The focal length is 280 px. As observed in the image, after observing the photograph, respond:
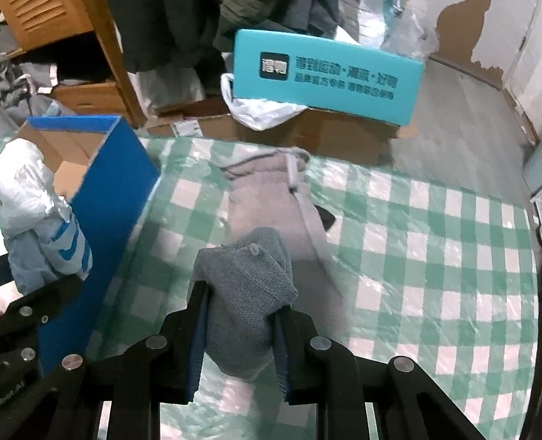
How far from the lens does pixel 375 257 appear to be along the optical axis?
31.6 centimetres

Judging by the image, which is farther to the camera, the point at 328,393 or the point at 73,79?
the point at 73,79

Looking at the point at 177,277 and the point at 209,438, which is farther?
the point at 177,277

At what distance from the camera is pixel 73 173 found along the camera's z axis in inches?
14.22

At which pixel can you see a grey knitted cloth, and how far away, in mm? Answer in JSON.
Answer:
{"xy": [246, 291], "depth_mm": 96}

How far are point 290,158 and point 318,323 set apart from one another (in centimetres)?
16.3

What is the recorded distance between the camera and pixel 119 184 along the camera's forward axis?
262 mm

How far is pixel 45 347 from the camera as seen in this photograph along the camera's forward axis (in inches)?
6.98

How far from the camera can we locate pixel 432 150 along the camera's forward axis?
879 mm

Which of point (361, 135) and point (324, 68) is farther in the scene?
point (361, 135)

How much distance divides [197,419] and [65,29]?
0.95 meters

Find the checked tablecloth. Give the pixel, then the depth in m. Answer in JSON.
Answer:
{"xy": [408, 245], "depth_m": 0.321}

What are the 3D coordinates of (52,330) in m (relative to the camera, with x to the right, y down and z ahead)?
(-0.202, 0.106, 0.186)

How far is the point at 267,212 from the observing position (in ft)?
0.83

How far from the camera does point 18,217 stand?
0.10 meters

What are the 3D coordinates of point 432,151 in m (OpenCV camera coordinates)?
(0.598, -0.246, 0.877)

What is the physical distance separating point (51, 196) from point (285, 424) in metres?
0.28

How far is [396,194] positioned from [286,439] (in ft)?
1.03

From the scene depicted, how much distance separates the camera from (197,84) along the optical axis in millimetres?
786
